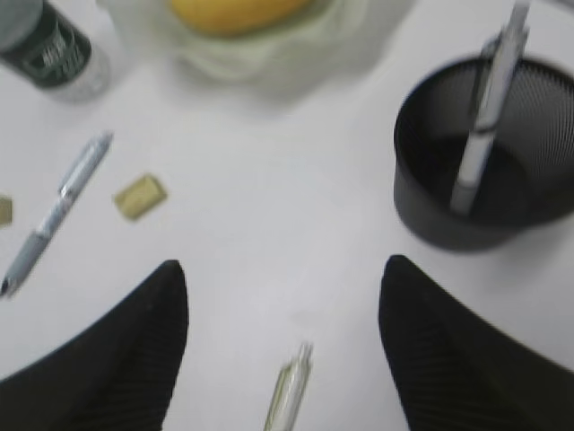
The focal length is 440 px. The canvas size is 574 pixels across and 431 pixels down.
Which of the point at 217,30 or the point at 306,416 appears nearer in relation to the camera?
the point at 306,416

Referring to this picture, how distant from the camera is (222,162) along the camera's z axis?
30.6 cm

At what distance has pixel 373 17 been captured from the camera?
1.016ft

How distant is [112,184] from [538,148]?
0.890ft

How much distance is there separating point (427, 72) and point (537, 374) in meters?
0.25

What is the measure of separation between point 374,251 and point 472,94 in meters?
0.11

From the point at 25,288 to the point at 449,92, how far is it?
30.9cm

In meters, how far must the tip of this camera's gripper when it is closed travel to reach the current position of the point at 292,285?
0.15

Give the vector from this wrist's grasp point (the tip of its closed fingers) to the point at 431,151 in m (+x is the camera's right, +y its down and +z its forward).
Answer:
(0.079, -0.051, 0.117)

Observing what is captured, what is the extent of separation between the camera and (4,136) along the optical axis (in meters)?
0.35

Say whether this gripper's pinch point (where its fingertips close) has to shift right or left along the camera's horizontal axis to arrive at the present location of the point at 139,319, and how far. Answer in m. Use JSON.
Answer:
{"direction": "left", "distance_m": 0.028}

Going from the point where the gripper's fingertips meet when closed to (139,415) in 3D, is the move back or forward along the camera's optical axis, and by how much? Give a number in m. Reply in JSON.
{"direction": "back", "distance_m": 0.035}

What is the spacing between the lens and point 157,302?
9.6cm

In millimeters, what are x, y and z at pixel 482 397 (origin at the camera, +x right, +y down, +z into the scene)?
(28, 29, 64)

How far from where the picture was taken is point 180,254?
295 millimetres

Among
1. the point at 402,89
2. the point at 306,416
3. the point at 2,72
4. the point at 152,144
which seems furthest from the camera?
the point at 2,72

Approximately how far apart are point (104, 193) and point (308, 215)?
153mm

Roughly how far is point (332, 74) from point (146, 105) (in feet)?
0.46

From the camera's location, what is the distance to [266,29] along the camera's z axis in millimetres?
315

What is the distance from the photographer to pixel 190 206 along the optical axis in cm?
30.3

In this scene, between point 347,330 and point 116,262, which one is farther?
point 116,262

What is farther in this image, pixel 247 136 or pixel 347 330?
pixel 247 136

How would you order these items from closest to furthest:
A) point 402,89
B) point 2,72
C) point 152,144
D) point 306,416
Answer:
point 306,416
point 402,89
point 152,144
point 2,72

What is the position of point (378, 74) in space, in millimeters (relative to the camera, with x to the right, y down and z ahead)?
(60, -83, 297)

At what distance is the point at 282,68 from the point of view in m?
0.32

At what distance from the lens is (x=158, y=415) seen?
98 mm

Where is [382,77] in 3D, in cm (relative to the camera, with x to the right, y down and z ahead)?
(6.3, -8.1, 29.6)
